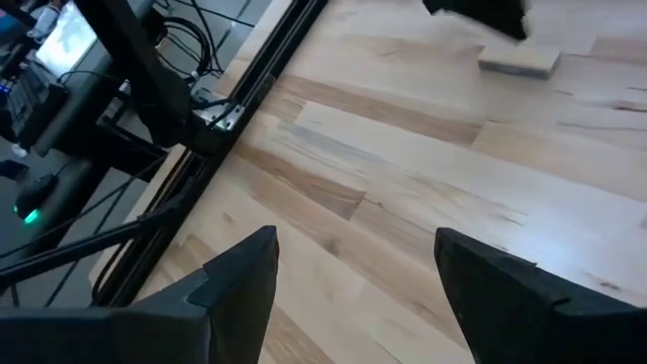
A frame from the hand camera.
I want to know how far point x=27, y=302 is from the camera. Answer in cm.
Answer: That's 247.9 centimetres.
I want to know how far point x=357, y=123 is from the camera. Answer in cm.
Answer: That's 45.3 centimetres.
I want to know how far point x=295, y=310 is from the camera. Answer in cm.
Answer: That's 38.5 centimetres.
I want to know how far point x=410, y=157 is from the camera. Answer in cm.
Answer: That's 38.8 centimetres.
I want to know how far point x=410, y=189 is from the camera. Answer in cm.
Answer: That's 37.1 centimetres.
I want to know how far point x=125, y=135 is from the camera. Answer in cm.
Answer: That's 79.2 centimetres.
